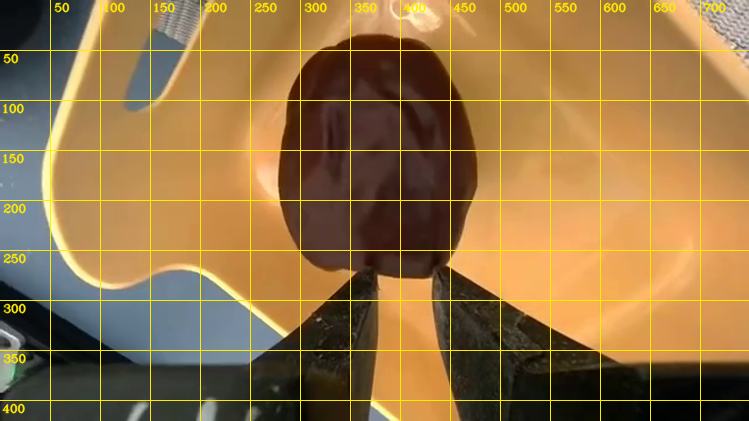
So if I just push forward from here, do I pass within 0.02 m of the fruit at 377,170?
Nope
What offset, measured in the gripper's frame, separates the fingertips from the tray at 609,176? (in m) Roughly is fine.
0.08 m right / 0.02 m up / 0.04 m forward
